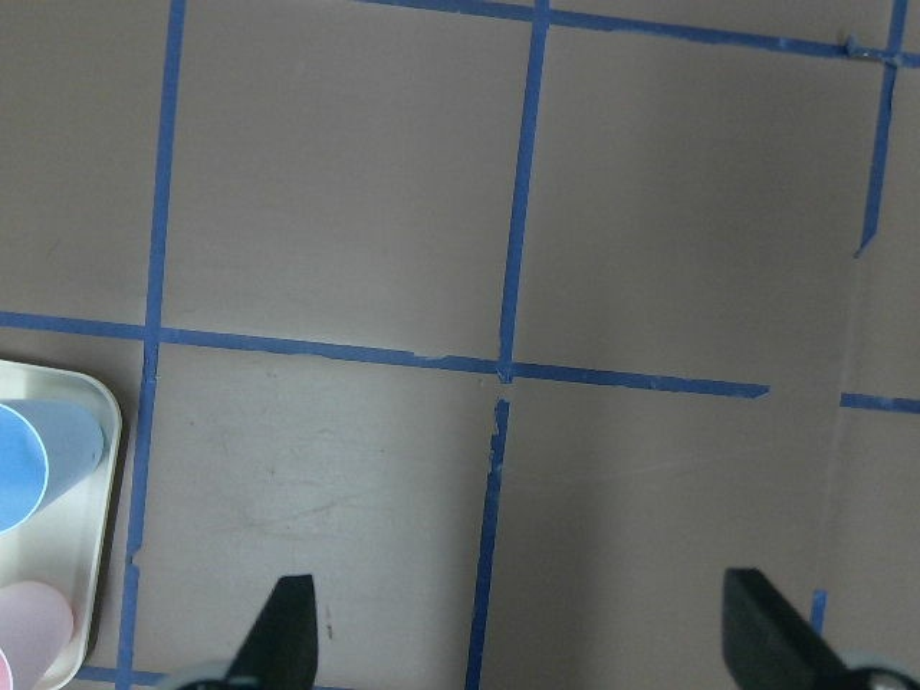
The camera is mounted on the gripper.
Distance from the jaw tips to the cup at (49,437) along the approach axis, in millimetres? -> 213 millimetres.
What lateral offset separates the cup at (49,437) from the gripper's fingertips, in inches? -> Left: 9.8 inches.
